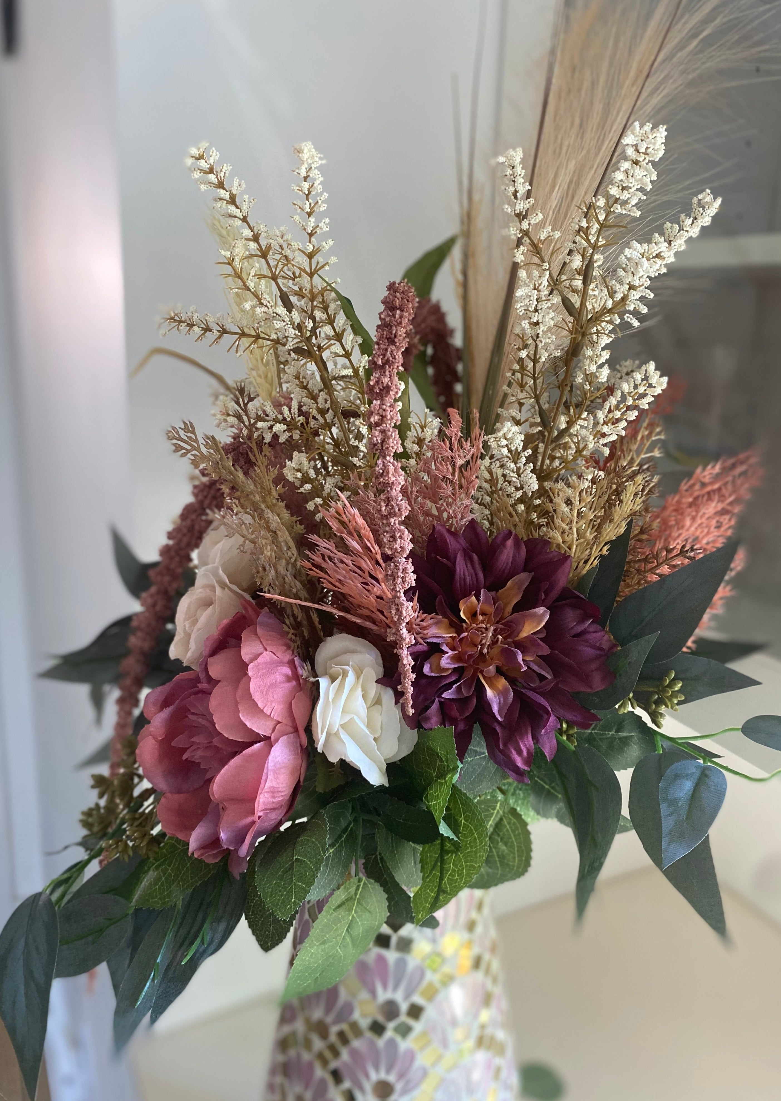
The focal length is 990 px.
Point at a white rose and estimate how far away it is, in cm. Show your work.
Location: (357, 709)
Opposite edges: (334, 634), (381, 783)
Size in the image = sqrt((381 - 334)^2 + (783 - 634)^2) = 156 px
Physical size: about 7.4 cm
Depth = focal length * physical size / size in the image = 990 * 7.4 / 156 = 47.0 cm
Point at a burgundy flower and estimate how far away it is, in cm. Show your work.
Location: (504, 643)
Opposite edges: (473, 520), (525, 777)
Size in the image = sqrt((525 - 473)^2 + (777 - 520)^2) = 262 px
Physical size: about 12.6 cm
Depth = focal length * physical size / size in the image = 990 * 12.6 / 262 = 47.6 cm
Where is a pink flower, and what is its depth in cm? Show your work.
Location: (229, 740)
Opposite edges: (203, 859), (256, 608)
Size in the image = sqrt((256 - 203)^2 + (859 - 608)^2) = 257 px
Physical size: about 12.1 cm
Depth = focal length * physical size / size in the image = 990 * 12.1 / 257 = 46.6 cm
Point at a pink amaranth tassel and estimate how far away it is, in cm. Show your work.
Location: (392, 468)
Opposite edges: (389, 283), (409, 712)
Size in the image = sqrt((409 - 389)^2 + (712 - 283)^2) = 429 px
Physical size: about 19.1 cm
Depth = focal length * physical size / size in the image = 990 * 19.1 / 429 = 44.1 cm
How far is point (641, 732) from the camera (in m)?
0.509
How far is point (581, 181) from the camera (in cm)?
52.2
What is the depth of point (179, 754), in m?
0.489
